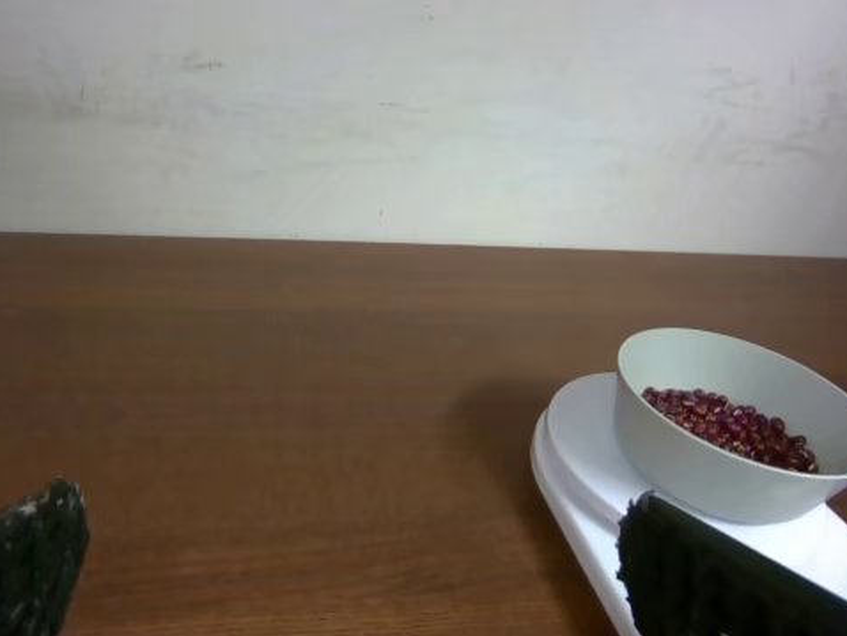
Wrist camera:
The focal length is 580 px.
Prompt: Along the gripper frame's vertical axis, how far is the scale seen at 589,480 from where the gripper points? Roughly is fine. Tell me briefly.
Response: Move the gripper 13 centimetres down.

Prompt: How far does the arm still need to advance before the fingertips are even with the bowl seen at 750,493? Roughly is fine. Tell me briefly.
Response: I'd say 12 centimetres.

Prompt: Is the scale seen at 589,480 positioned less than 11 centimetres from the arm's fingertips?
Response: nope

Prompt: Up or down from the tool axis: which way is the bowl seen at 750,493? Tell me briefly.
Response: You'd move down.

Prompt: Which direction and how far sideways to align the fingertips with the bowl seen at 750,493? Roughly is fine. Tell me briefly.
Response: About 17 centimetres to the right.

